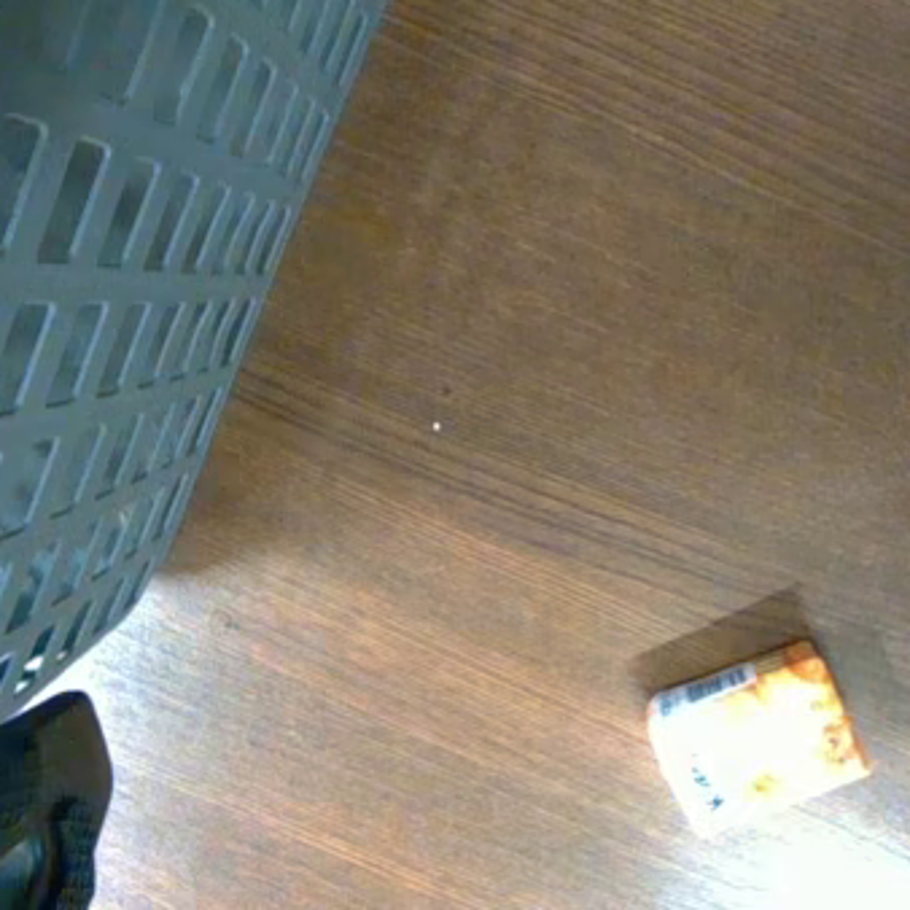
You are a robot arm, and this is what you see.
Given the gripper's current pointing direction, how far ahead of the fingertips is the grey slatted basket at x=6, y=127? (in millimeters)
88 millimeters.
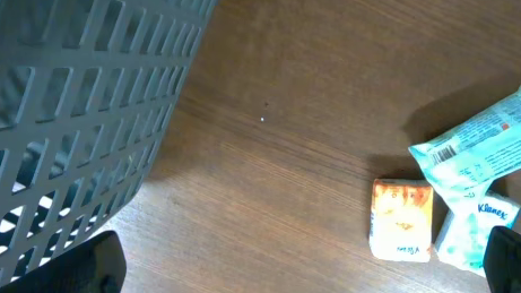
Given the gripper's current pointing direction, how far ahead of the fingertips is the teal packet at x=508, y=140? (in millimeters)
209 millimeters.
